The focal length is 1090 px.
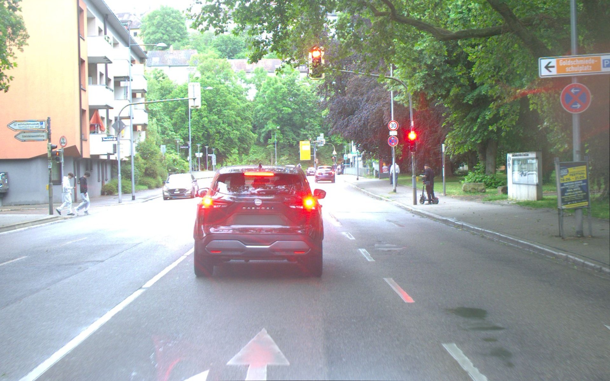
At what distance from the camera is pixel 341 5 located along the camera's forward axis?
34.7 metres

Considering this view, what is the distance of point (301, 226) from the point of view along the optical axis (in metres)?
14.6

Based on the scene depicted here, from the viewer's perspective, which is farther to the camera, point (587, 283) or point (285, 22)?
point (285, 22)

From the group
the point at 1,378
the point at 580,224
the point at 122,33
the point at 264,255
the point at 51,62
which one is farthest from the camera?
the point at 122,33

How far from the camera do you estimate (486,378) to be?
806 cm

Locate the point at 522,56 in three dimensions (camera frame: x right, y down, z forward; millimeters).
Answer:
(7321, -4323, 36252)

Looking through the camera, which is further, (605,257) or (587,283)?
(605,257)

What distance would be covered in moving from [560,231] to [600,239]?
8.98ft

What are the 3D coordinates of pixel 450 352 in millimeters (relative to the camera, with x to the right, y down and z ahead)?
(1252, 1404, 9258)

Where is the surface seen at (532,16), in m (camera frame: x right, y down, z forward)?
(7.08, -5.23, 33.66)

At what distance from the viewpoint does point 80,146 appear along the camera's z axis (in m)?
56.7

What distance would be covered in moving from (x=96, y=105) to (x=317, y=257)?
4813 cm

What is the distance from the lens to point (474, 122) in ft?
188

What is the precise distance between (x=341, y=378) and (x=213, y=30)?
82.6 feet

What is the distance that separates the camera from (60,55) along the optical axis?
56201mm

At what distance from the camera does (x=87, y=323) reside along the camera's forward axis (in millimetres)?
10886

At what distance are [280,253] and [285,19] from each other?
20.8 m

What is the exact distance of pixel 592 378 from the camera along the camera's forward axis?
8093 millimetres

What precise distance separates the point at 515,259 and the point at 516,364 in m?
10.6

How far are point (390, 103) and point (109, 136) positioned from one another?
22.8 meters

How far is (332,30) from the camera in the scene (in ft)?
133

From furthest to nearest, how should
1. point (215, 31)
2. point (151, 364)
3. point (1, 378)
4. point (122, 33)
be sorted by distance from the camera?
point (122, 33) > point (215, 31) > point (151, 364) > point (1, 378)

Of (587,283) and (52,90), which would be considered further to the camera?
(52,90)
